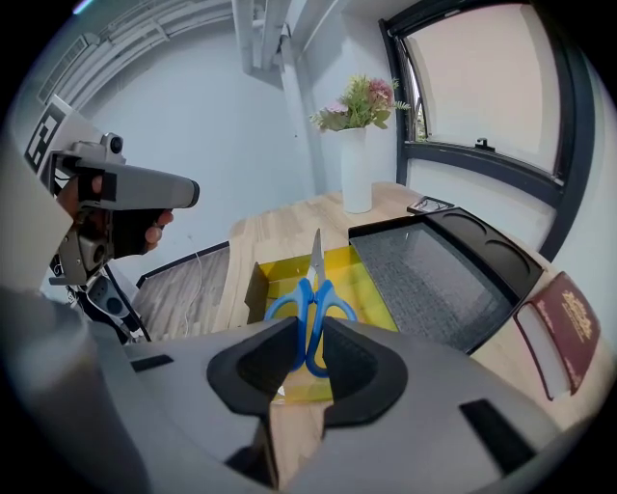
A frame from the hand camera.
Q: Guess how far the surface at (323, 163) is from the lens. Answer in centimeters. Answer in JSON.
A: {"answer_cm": 136.6}
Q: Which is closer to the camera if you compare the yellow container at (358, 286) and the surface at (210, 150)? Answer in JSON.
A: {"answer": "yellow container at (358, 286)"}
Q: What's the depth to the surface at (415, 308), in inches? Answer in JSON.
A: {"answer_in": 4.6}
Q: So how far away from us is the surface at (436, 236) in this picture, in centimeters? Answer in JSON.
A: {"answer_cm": 18.7}
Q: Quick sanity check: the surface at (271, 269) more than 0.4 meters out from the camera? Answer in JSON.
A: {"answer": false}
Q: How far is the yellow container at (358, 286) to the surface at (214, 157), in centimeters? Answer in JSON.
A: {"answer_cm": 187.0}
